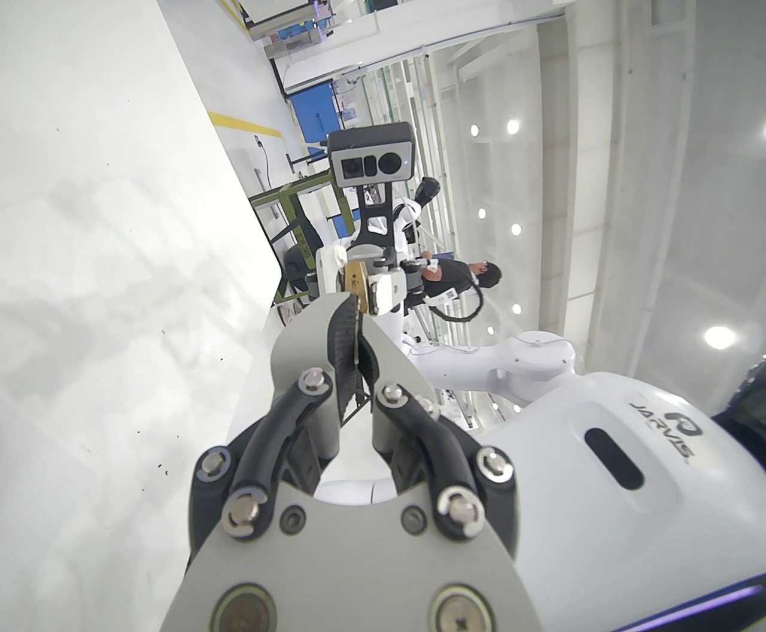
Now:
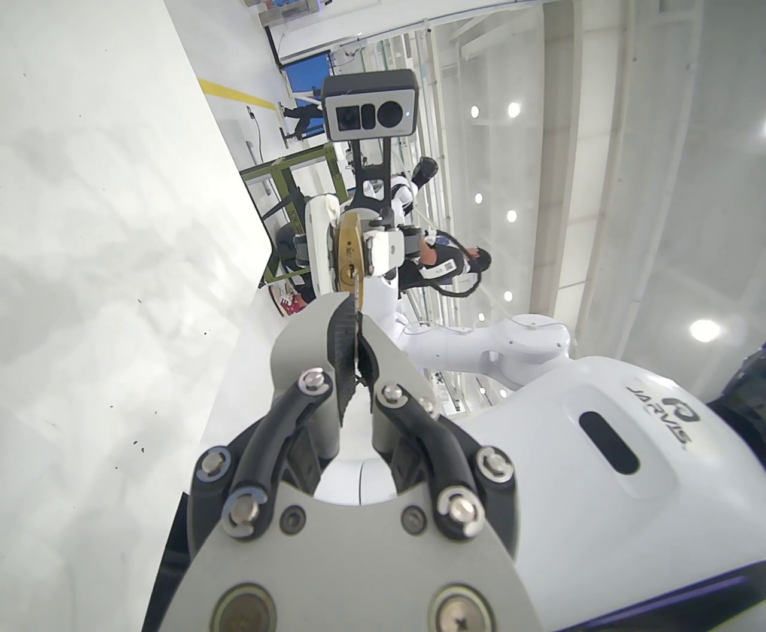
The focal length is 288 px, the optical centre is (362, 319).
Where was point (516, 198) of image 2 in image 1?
[520, 212]
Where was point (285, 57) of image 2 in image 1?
[289, 87]
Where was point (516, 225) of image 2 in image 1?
[521, 239]
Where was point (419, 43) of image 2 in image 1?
[417, 68]
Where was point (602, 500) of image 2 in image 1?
[608, 516]
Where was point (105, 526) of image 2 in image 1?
[132, 546]
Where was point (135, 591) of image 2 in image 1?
[160, 608]
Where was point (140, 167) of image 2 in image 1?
[161, 209]
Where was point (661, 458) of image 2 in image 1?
[665, 472]
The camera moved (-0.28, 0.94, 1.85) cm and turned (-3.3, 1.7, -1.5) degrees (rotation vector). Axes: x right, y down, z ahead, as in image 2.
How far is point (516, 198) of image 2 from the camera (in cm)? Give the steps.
Same point in image 1: (520, 212)
Lens distortion: small
Corrected for the turn = (520, 212) rotated by (3.3, -1.7, 1.5) degrees = (515, 199)
Disparity in x = 515 - 516 = -1 px, too small to triangulate
Depth ~ 410.7 cm
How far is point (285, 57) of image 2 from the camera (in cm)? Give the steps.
Same point in image 1: (289, 87)
Lens distortion: too large to triangulate
Depth ~ 441.1 cm
